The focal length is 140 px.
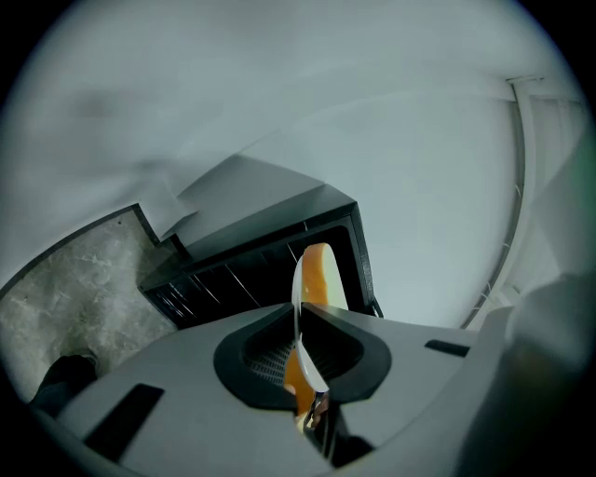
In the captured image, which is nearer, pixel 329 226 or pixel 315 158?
pixel 329 226

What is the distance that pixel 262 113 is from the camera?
0.40m

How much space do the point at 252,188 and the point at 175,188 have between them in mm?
367

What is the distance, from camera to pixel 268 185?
55.6cm

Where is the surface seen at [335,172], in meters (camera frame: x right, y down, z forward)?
(0.152, -0.248, 0.516)

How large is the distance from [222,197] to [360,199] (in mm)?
612

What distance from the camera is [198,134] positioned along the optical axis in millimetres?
408

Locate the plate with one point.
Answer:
(297,282)

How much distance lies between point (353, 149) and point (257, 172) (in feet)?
1.27

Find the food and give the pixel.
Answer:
(319, 272)

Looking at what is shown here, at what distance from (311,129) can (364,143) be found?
20.9cm

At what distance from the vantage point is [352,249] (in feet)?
0.96

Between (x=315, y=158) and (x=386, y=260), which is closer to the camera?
(x=315, y=158)

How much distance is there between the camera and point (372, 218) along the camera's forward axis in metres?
0.59

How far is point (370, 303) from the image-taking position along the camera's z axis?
1.216 feet

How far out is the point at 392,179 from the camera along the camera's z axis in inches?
19.93

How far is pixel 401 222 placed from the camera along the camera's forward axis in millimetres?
589

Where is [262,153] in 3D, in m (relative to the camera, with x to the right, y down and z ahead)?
(-0.134, -0.318, 0.488)

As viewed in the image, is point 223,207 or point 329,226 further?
point 223,207
